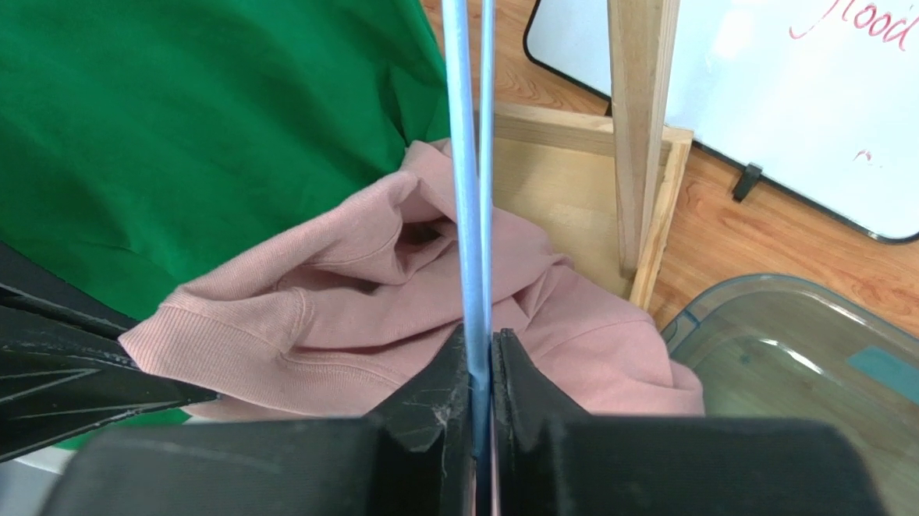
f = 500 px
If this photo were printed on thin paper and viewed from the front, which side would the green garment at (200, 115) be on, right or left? left
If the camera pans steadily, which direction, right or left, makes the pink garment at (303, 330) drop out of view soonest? right
